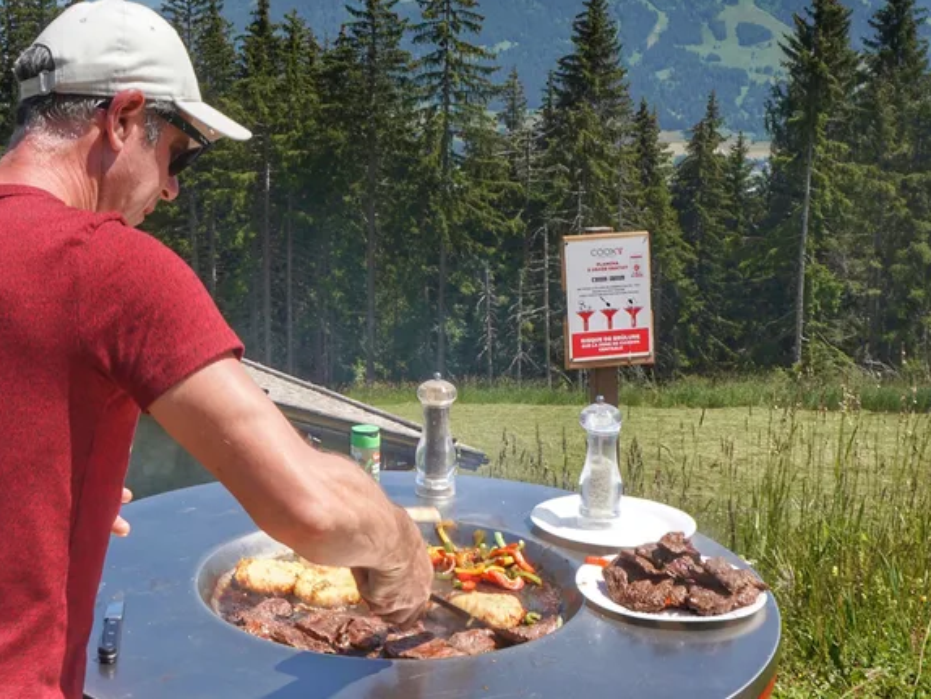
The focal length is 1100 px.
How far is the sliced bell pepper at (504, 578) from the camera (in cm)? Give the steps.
Edges: (485, 572), (523, 587)
Physical size ≈ 12.9 cm
Apparent size = sqrt((523 - 485)^2 + (587 - 572)^2) = 41 px
Distance = focal length * physical size / apparent size = 1100 * 12.9 / 41 = 346.1 cm
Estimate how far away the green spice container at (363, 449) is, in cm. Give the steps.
Edges: (373, 424), (373, 478)
Physical size ≈ 17.6 cm
Apparent size = 478 - 424 = 54 px
Distance = focal length * physical size / apparent size = 1100 * 17.6 / 54 = 358.5 cm
